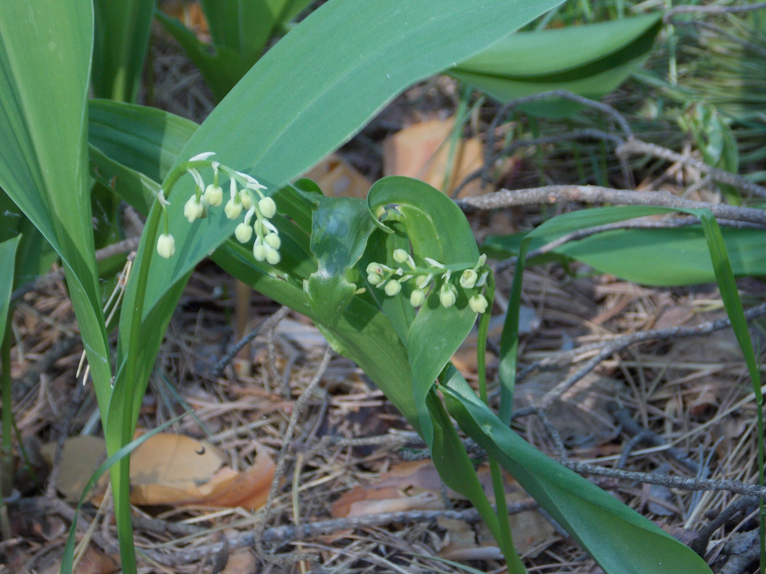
(1) How much does the brown fallen leaf at (176, 472) measure along its longest side in cm?
Solution: 12.2 cm
(2) Give the depth of the cluster of buds at (230, 210) relative to the camera. Report lengths in cm.
Solution: 27.8 cm
(3) what is distance of the broad green leaf at (443, 247) to the camera
Report lengths in cm.
Solution: 32.7 cm
(4) Can you tell whether the brown fallen leaf at (176, 472) is broader than 6 cm? True or false?
Solution: false
(5) teleop here, will the cluster of buds at (230, 210) fit between the pads at 8 cm open? True or false?
Solution: true
(6) Tell me how wide the bare branch at (325, 530) is. Report lengths in cm.
Solution: 0.6 cm
